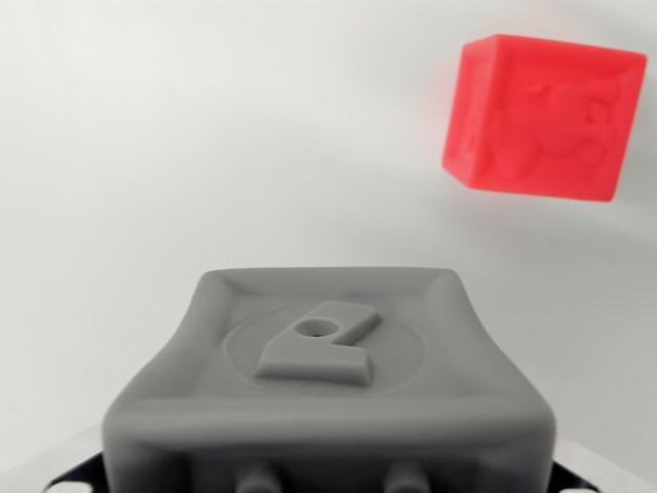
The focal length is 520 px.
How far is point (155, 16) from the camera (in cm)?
22.5
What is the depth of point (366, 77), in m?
0.231
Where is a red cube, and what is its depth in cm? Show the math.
Position in the image: (544, 110)
Endpoints: (454, 105), (630, 131)
Size in the image = sqrt((630 - 454)**2 + (131 - 105)**2) = 178 px
True size ~ 6.7 cm
Depth = focal length * true size / size in the image = 520 * 6.7 / 178 = 19.6 cm
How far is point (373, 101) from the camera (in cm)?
23.4
